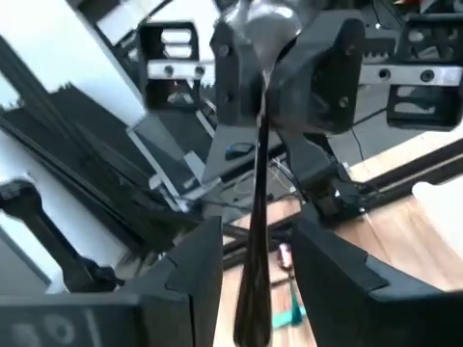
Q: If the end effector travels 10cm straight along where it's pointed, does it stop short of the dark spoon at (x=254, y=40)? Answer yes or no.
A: No.
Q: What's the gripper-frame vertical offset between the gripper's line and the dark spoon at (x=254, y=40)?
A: Offset is 6.3cm up.
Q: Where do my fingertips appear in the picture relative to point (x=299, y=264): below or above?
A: The fingertips appear above point (x=299, y=264) in the picture.
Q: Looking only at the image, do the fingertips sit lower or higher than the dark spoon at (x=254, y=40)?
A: In the image, the fingertips appear lower than the dark spoon at (x=254, y=40).
